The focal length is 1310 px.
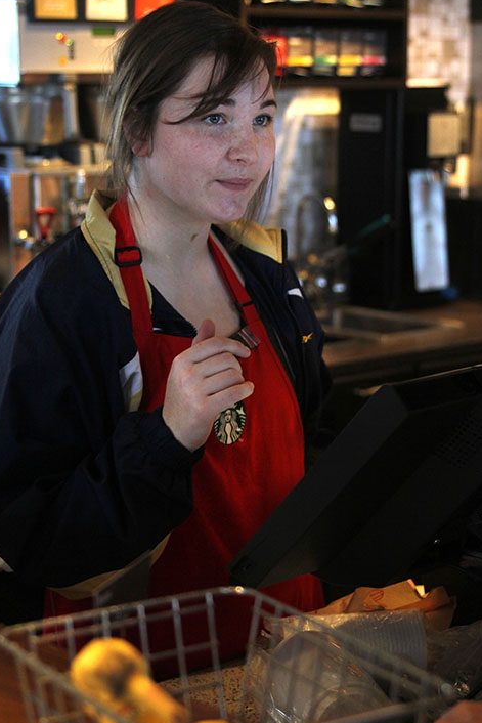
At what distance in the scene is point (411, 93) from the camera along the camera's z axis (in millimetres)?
4597

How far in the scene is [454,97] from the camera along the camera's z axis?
5.25m

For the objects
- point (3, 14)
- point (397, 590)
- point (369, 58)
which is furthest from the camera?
point (369, 58)

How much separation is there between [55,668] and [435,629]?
20.4 inches

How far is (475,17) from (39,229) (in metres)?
2.44

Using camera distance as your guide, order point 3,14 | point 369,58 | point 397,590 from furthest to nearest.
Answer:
1. point 369,58
2. point 3,14
3. point 397,590

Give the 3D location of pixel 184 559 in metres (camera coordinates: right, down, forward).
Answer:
(-0.08, 0.28, 1.88)

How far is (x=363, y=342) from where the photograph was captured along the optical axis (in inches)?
160

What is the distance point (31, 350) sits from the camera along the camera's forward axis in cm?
175

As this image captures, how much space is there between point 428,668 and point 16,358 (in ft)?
2.19

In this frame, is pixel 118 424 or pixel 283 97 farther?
pixel 283 97

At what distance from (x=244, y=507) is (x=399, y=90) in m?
2.97

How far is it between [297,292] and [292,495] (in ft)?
2.59

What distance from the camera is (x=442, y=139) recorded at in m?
4.70

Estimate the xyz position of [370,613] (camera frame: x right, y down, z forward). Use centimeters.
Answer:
(15, 30, 154)

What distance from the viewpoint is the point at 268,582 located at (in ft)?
4.67

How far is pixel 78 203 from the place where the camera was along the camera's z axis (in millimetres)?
3595

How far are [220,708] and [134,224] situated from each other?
0.82m

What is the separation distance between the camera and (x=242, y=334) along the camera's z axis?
196 centimetres

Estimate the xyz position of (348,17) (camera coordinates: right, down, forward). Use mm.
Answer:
(365, -1166, 4441)

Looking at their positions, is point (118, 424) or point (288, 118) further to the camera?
point (288, 118)

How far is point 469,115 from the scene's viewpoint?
5.32 meters
